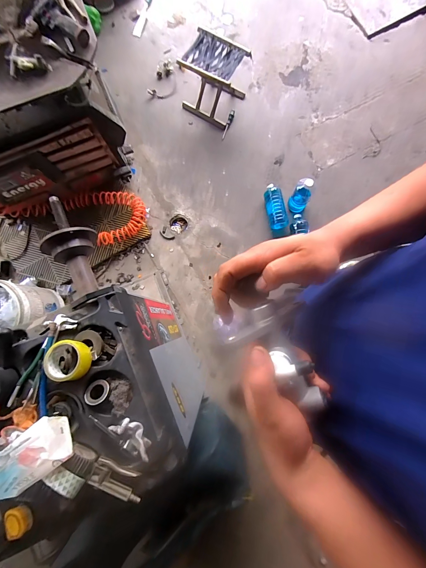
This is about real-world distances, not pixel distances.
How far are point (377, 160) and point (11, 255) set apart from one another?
2093 millimetres

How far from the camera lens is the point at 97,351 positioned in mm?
651

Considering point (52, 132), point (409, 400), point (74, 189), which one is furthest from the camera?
point (74, 189)

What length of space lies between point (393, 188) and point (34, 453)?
0.743 metres

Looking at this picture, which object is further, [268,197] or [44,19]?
[268,197]

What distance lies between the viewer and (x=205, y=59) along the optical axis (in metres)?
1.339

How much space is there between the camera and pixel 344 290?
336 millimetres

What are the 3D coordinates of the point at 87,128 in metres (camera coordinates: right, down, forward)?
(-0.554, -0.686, 1.201)

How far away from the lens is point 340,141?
145.0cm

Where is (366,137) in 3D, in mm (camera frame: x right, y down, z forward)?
(834, -797, 1478)

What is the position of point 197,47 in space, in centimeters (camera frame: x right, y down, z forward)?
(-7.5, -117.2, 134.5)

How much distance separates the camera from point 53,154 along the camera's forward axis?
4.177 feet

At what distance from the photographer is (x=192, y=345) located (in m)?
1.369

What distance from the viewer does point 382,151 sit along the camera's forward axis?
4.850 ft

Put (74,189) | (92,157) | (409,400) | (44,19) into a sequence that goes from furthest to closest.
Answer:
(74,189), (92,157), (44,19), (409,400)

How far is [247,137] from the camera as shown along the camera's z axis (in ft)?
4.977

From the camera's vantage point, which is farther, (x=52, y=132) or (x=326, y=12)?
(x=326, y=12)

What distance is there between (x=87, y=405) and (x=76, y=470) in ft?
0.416

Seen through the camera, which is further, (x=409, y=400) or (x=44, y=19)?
(x=44, y=19)

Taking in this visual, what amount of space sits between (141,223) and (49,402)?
1032 mm

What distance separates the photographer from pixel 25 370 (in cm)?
65.2

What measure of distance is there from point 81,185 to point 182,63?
81.6cm

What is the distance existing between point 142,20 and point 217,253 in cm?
169.4
